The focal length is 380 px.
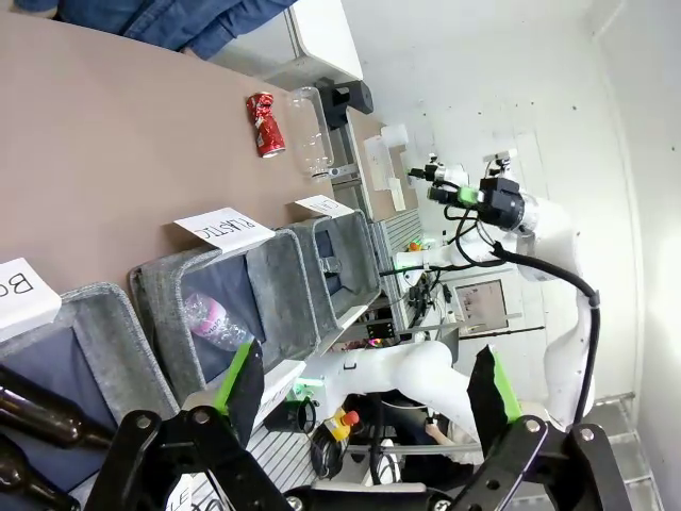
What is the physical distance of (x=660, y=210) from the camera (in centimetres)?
199.6

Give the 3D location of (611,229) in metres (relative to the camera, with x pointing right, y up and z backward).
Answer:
(2.043, 0.357, -2.491)

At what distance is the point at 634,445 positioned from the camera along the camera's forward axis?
2.507 meters

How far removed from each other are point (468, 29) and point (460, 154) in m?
1.023

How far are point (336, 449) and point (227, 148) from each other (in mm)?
854

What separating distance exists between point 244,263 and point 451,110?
258.4 cm

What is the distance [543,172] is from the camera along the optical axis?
2.576 meters

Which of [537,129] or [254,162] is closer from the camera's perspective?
[254,162]

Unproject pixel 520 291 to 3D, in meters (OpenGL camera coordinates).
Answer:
(1.358, -0.124, -2.817)

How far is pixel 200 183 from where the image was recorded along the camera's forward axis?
1.873 feet

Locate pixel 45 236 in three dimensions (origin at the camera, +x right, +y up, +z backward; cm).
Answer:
(-33.0, 4.2, -32.5)

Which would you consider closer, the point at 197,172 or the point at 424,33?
the point at 197,172

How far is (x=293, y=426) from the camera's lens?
82.9cm

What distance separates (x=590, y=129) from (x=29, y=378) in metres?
3.223

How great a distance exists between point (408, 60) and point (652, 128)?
189.2 cm

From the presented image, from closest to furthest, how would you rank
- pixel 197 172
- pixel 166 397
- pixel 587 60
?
pixel 166 397, pixel 197 172, pixel 587 60

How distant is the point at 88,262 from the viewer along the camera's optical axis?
1.242ft

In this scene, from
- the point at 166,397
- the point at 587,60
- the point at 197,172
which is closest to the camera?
the point at 166,397

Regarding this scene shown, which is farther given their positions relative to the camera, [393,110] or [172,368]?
[393,110]

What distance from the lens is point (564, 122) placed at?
2421 mm

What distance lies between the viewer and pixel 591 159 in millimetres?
2417

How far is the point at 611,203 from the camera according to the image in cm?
244.1

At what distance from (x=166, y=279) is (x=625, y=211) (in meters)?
3.128
